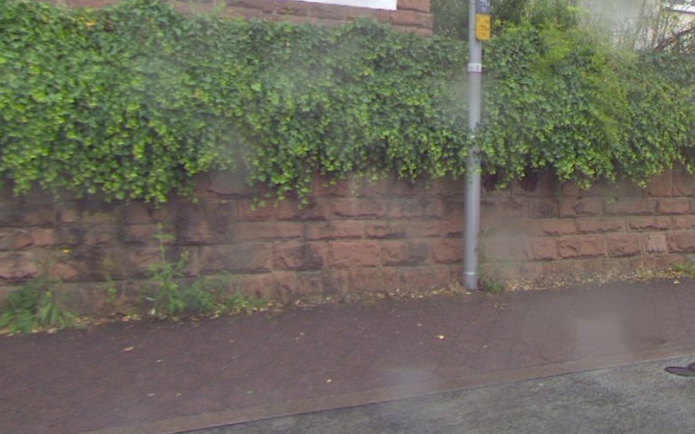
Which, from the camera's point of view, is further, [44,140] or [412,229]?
[412,229]

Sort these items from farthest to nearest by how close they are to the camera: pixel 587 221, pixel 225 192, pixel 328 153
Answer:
pixel 587 221 → pixel 328 153 → pixel 225 192

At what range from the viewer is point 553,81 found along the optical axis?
7.62 m

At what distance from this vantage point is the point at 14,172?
5530mm

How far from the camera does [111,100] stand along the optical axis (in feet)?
18.8

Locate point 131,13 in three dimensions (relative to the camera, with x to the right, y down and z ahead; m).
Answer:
(-1.55, -1.39, 5.95)

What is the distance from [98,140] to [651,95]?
17.3 feet

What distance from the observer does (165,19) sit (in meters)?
6.04

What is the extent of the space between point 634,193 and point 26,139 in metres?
5.62

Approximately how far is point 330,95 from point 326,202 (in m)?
0.80

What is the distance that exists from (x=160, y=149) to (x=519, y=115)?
10.5ft

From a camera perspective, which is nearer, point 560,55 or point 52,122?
point 52,122

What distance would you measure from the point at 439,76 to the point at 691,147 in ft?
10.2

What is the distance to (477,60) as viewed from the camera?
7.47 m

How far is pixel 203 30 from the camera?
6.19m

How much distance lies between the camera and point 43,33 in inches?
218

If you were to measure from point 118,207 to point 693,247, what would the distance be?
5645 mm

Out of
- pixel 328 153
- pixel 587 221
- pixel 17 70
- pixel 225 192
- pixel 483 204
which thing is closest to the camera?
pixel 17 70

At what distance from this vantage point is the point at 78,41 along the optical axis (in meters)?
5.65

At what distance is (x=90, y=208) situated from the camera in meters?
5.77

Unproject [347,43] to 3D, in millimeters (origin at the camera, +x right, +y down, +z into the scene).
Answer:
(4, -1351, 6839)

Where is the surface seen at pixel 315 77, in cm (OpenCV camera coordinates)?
(-24, -103, 649)

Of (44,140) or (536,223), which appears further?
(536,223)
